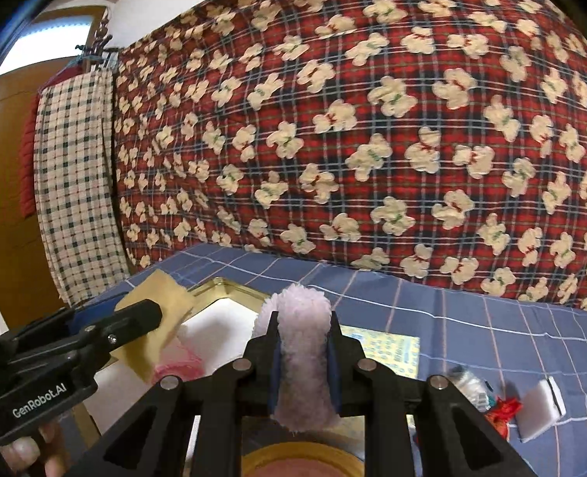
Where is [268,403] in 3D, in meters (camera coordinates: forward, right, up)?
(0.062, -0.008, -0.052)

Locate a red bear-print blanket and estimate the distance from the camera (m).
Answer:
[376,144], 0.353 m

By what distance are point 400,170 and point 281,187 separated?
0.745 ft

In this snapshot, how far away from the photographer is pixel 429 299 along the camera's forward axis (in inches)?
14.00

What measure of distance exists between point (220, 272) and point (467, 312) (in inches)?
18.99

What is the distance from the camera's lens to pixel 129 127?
2.228ft

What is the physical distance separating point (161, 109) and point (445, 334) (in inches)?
33.47

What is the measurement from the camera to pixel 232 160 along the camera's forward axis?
493 millimetres

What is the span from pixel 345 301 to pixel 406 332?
114 millimetres

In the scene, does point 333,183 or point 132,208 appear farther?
point 132,208

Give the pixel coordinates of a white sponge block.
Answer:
(539, 408)

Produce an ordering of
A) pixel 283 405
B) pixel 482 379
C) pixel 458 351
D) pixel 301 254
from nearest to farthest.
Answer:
pixel 283 405 < pixel 482 379 < pixel 458 351 < pixel 301 254

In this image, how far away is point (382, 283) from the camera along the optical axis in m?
0.412

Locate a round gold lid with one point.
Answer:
(302, 471)

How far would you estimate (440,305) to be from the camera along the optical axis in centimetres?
33.6

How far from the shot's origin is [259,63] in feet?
1.319

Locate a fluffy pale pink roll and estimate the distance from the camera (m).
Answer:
[304, 346], 0.091 m

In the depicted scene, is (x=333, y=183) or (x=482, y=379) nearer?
(x=482, y=379)

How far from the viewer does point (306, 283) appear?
42.8 cm

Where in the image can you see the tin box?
(228,288)

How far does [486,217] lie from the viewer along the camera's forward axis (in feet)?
1.026

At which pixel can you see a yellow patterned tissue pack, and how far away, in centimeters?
[383,348], 20.2 centimeters

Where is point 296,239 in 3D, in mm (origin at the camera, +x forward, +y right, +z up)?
(502, 6, -3)
